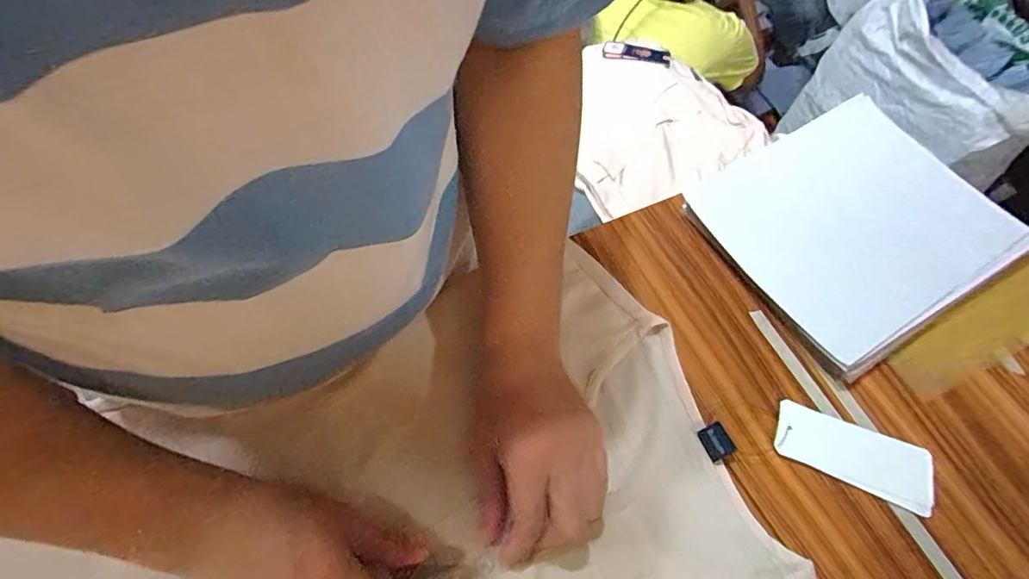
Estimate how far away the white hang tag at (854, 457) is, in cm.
40.6
